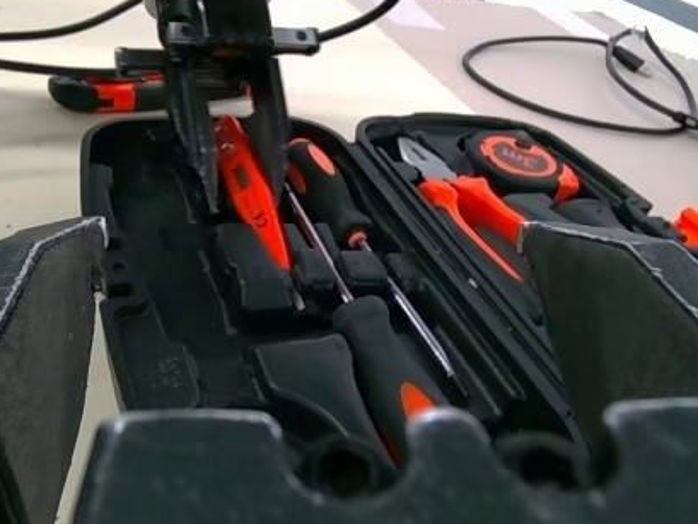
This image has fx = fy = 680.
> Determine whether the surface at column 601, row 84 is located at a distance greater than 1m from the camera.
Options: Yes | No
No
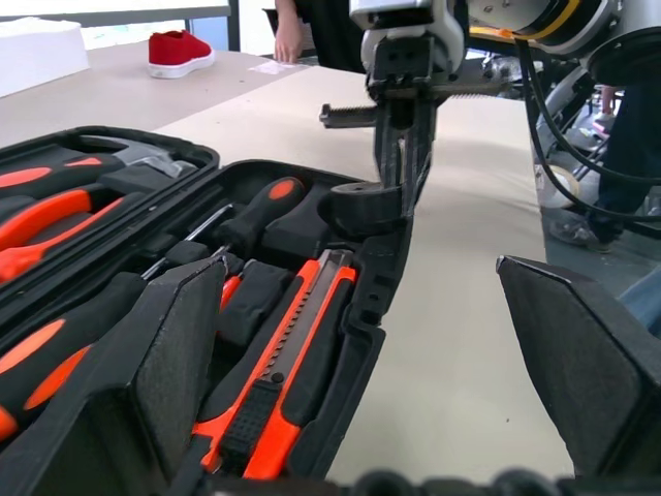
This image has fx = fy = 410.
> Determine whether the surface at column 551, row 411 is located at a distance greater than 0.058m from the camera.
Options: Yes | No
Yes
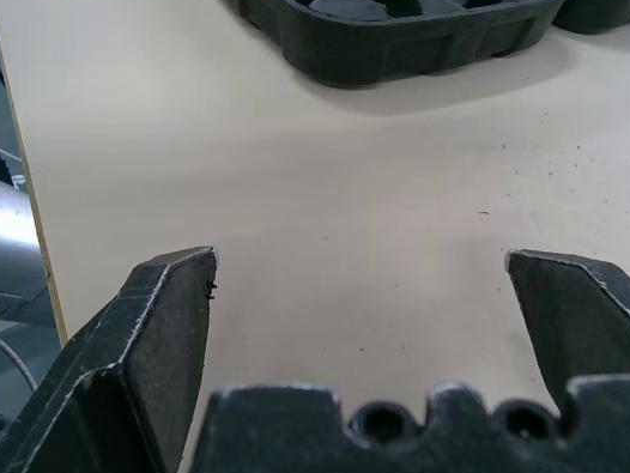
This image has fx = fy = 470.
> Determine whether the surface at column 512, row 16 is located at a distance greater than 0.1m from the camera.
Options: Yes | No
Yes
